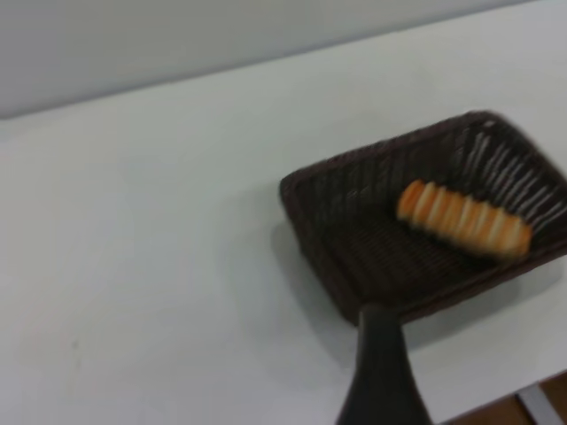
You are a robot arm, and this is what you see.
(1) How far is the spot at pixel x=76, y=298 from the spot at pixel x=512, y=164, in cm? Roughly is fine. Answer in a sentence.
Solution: The straight-line distance between the spot at pixel x=76, y=298 and the spot at pixel x=512, y=164 is 51 cm.
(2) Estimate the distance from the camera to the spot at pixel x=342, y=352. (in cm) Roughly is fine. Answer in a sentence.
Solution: The spot at pixel x=342, y=352 is at a depth of 56 cm.
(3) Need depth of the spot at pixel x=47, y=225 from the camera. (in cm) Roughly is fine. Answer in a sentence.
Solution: From the viewpoint of this photo, the spot at pixel x=47, y=225 is 65 cm away.
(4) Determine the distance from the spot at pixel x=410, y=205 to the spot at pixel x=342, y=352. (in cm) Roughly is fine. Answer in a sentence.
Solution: A straight line from the spot at pixel x=410, y=205 to the spot at pixel x=342, y=352 would be 18 cm long.
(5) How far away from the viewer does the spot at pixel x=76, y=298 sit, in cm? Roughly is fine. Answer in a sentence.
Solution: The camera depth at the spot at pixel x=76, y=298 is 59 cm.
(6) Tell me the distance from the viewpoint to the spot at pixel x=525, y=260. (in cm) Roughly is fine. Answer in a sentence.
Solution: The camera is separated from the spot at pixel x=525, y=260 by 54 cm.
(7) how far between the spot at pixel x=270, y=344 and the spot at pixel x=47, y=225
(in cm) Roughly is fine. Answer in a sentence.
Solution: The distance of the spot at pixel x=270, y=344 from the spot at pixel x=47, y=225 is about 30 cm.
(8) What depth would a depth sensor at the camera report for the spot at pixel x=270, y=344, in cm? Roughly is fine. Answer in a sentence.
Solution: The range from the camera to the spot at pixel x=270, y=344 is 56 cm.
